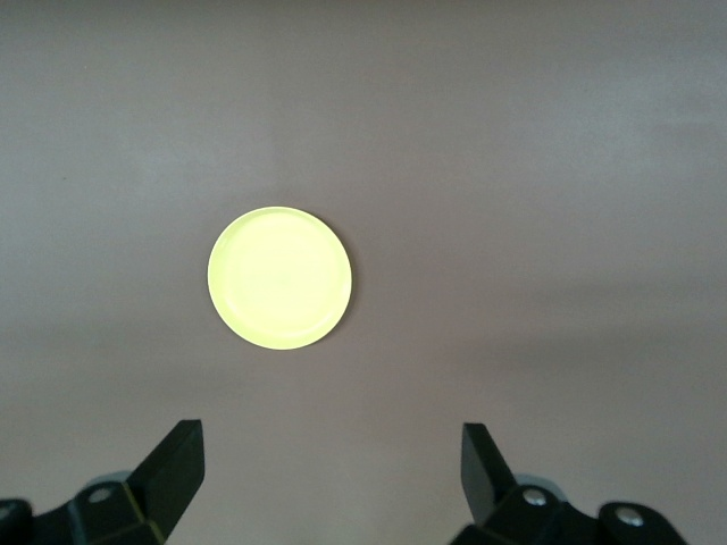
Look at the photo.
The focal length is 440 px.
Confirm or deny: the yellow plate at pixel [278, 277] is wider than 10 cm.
yes
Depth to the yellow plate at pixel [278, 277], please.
0.566 m
